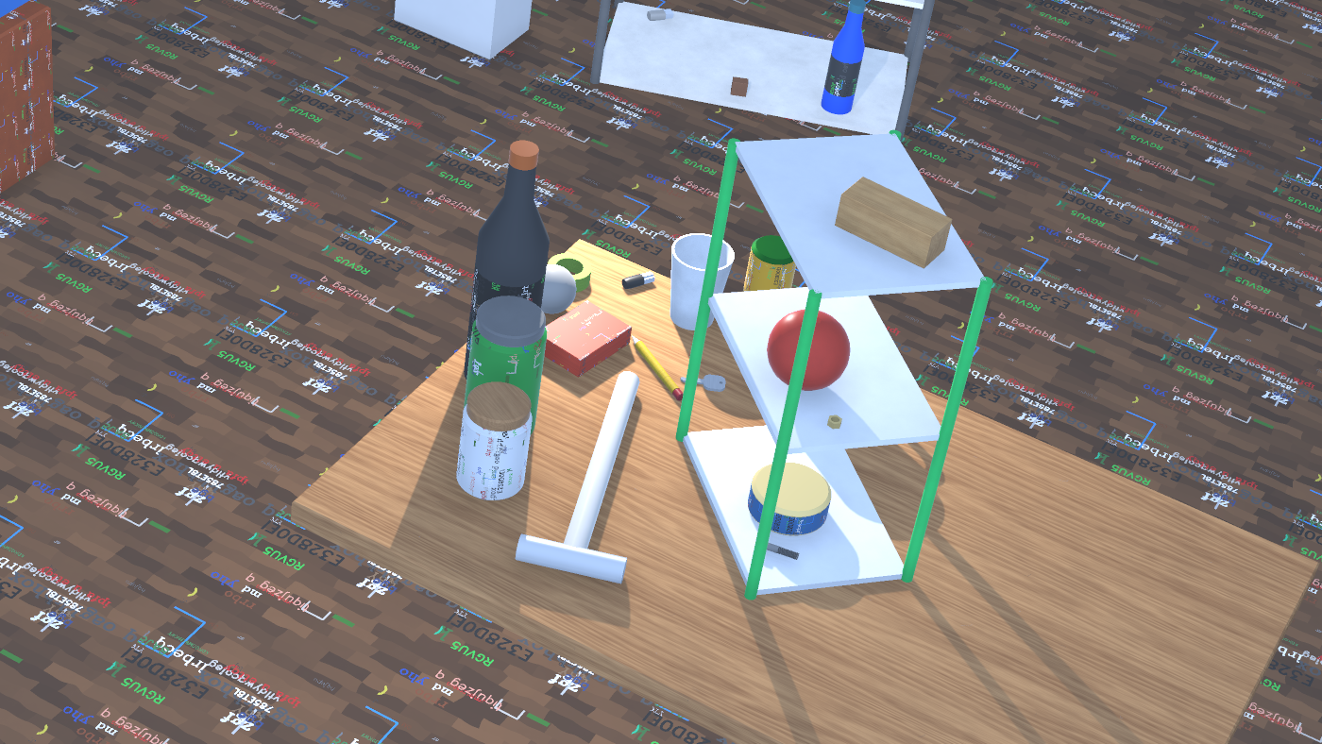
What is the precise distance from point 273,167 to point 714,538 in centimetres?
200.4

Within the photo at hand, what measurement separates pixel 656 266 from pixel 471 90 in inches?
23.94

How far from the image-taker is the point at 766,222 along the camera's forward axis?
4.417 meters

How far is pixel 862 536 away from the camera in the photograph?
8.480 ft

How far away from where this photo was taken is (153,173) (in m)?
4.286

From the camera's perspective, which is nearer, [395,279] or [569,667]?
[569,667]

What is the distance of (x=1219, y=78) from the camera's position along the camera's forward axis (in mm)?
5029

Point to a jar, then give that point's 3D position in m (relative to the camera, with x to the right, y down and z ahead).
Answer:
(494, 441), at (-0.169, 0.071, 2.504)

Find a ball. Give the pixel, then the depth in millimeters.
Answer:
(557,289), 2785 millimeters

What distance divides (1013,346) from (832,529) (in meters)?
1.704

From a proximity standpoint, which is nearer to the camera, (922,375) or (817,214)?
(817,214)

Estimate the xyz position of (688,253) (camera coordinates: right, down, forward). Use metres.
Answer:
(0.032, -0.136, 2.830)

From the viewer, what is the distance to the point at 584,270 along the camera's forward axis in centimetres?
286.4

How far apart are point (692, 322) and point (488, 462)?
39.9cm

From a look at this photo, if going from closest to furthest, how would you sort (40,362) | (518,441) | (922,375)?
1. (518,441)
2. (40,362)
3. (922,375)

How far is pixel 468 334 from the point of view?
8.790 ft

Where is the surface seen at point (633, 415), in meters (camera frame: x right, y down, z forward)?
(-0.031, 0.048, 2.700)

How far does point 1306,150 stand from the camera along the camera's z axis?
485.6 centimetres

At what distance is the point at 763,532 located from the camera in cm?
244.0
